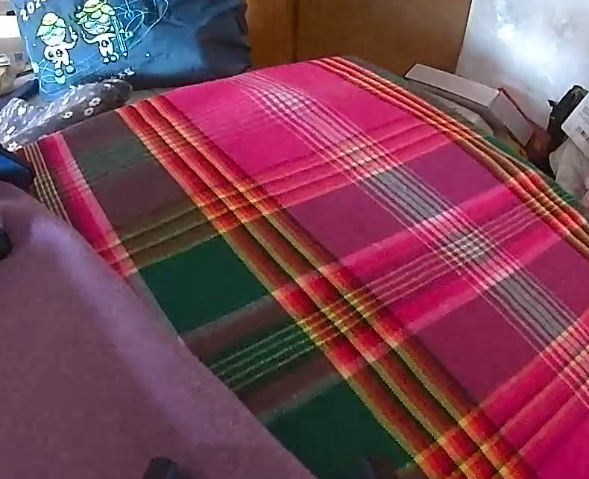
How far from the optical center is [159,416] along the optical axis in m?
0.119

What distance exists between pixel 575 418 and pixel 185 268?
0.514 feet

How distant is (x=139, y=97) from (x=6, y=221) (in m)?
0.419

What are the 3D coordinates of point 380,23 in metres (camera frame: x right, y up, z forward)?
(0.194, 0.500, 0.946)

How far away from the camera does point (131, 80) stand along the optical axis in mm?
542

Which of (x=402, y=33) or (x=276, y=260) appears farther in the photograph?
(x=402, y=33)

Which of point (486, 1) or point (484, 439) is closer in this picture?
point (484, 439)

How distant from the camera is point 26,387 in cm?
12.2

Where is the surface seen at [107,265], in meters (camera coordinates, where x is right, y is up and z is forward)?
(-0.069, -0.007, 0.160)

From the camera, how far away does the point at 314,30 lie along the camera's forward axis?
867 mm

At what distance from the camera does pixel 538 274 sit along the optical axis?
18.2 cm

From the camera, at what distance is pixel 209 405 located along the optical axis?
0.394 feet

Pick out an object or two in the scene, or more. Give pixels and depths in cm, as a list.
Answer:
- blue printed bag [126, 19]: 48.1 cm
- plaid cover [499, 310]: 16.5 cm

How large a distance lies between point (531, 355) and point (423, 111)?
17.3 cm

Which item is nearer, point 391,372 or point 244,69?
point 391,372

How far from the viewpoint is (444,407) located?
13.5 centimetres

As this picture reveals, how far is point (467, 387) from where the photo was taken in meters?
0.140

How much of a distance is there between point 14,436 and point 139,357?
0.156 ft
